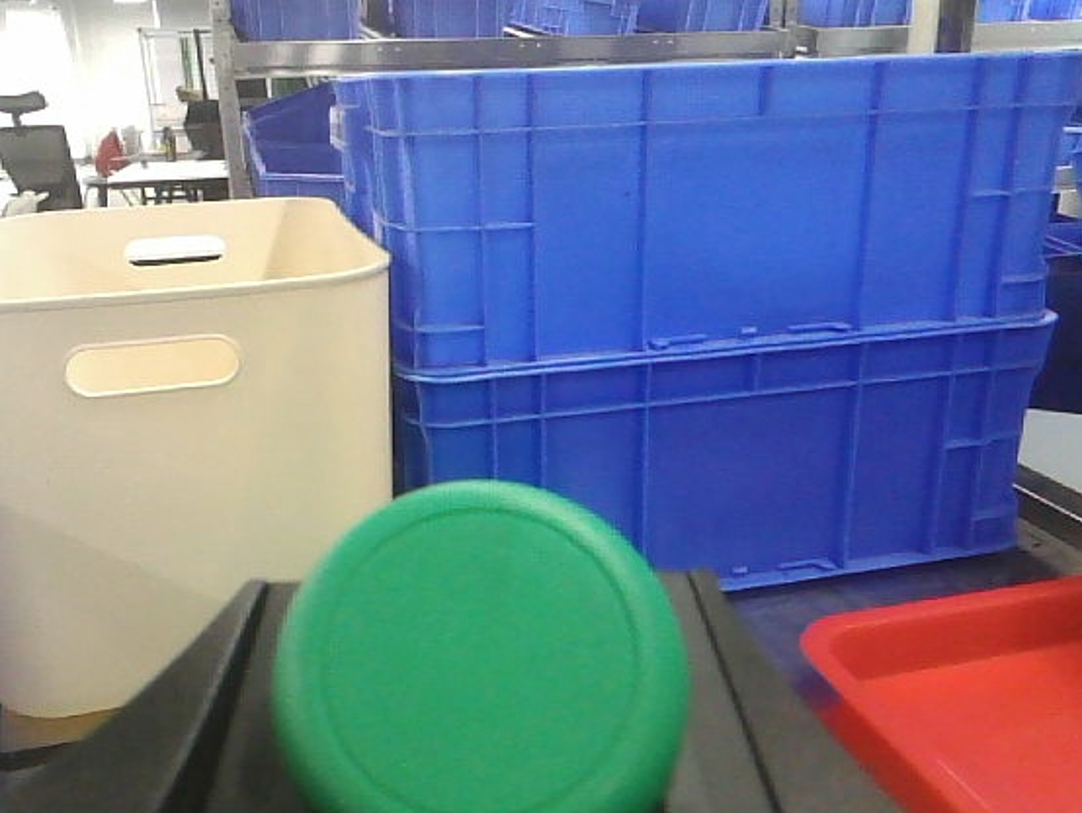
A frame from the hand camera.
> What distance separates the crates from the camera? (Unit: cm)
It's roughly 56.0 centimeters from the lens.
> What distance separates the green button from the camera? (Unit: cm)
It's roughly 7.8 centimeters from the lens.
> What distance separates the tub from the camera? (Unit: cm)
It's roughly 47.9 centimeters from the lens.
